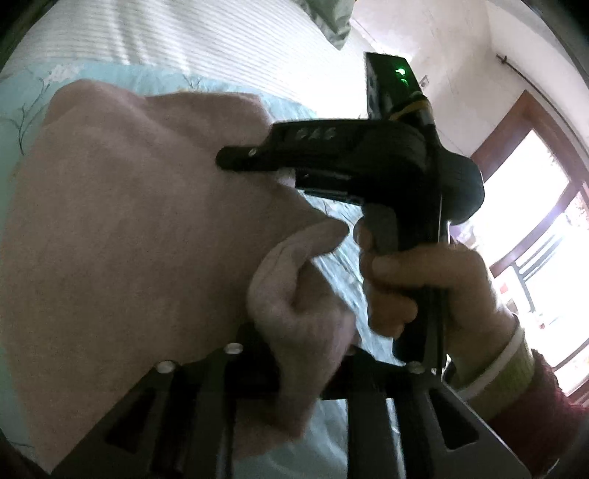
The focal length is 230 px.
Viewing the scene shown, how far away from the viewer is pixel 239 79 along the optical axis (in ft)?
1.095

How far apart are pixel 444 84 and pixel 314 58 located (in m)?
1.553

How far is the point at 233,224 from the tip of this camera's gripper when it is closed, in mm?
65

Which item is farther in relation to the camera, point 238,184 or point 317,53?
point 317,53

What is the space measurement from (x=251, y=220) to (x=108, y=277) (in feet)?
0.324

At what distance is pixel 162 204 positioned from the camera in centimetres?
12.8

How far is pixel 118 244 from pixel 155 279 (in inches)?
1.24

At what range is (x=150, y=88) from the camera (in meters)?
0.194

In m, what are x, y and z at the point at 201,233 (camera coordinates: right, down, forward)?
(-0.055, -0.009, 0.133)

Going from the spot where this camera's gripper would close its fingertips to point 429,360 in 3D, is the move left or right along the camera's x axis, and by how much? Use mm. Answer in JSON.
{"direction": "right", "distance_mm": 68}

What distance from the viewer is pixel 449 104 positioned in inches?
48.90

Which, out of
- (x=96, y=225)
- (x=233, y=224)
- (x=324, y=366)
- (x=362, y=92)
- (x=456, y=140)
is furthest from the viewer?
(x=456, y=140)

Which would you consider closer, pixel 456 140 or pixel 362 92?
pixel 362 92

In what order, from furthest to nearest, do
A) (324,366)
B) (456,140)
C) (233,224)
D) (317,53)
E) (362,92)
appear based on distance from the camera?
(456,140)
(362,92)
(317,53)
(233,224)
(324,366)

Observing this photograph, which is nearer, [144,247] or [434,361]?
[434,361]

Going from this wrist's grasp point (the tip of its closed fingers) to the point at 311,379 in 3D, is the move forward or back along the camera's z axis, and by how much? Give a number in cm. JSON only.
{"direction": "back", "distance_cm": 5.7}

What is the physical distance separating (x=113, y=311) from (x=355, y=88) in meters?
0.773

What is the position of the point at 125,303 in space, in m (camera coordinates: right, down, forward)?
(-0.084, 0.027, 0.090)

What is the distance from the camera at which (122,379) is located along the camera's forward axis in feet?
0.231

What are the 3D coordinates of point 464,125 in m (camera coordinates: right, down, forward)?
(1.527, -1.087, 1.350)

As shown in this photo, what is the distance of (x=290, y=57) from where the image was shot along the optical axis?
0.358m

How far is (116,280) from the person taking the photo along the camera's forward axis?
9.2cm

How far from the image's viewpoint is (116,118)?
0.126 m

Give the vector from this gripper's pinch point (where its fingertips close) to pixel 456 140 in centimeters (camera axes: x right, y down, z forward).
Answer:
(149.5, -101.4, 135.9)

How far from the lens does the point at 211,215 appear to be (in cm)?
14.2

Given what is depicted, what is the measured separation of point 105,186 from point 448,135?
7.374ft
